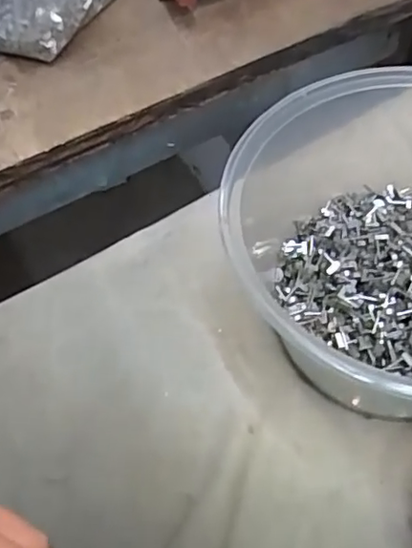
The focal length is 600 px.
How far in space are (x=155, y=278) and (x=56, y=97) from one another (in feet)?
0.372

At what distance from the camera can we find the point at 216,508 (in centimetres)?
21.5

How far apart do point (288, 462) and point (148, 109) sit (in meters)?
0.183

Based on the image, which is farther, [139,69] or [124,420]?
[139,69]

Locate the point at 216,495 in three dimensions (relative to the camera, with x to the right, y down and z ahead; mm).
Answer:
(4, 80, 218)

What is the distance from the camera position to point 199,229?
29.2 centimetres

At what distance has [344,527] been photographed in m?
0.213

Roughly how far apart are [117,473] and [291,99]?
0.524 feet

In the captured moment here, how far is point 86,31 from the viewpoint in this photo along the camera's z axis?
1.109 feet

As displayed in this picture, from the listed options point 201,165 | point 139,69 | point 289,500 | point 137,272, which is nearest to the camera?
point 289,500

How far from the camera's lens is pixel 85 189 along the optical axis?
35.3 centimetres

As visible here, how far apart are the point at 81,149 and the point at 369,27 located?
0.587 feet

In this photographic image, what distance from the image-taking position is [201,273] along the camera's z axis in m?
0.272

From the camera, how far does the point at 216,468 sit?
224 millimetres

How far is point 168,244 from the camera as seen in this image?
29.0 cm

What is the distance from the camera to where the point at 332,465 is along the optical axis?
22.9 cm

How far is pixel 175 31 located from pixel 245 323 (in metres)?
0.180

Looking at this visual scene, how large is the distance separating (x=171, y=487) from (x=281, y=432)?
4.6cm

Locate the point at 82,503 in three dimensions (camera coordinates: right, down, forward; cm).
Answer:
(-4.6, 8.5, 22.6)

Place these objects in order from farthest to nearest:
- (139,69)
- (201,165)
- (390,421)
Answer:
(201,165), (139,69), (390,421)

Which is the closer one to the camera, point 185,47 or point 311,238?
point 311,238

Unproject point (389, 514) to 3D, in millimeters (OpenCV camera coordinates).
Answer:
(66, 86, 216)

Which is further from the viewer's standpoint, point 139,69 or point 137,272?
point 139,69
